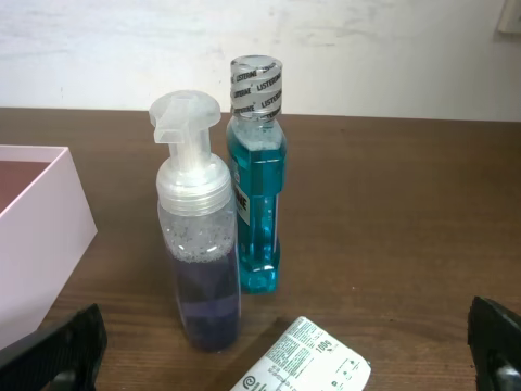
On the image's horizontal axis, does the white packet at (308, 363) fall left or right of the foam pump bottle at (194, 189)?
right
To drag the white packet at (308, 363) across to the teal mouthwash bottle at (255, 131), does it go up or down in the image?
up
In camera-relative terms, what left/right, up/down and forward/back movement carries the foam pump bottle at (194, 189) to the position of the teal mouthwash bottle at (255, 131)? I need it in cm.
right: 3.0, up: 3.5, forward: 3.3
